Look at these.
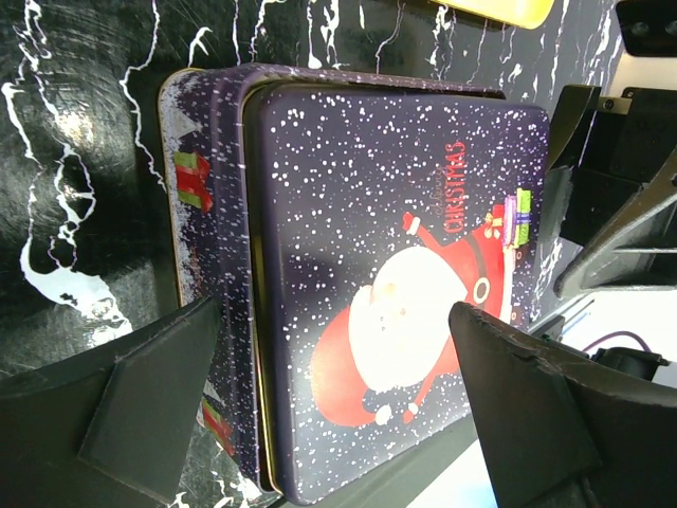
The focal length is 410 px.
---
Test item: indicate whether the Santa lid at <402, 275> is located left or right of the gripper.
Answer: Right.
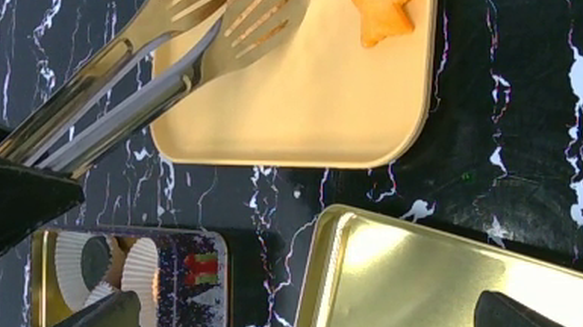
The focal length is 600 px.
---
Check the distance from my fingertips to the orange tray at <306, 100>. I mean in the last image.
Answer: 0.215 m.
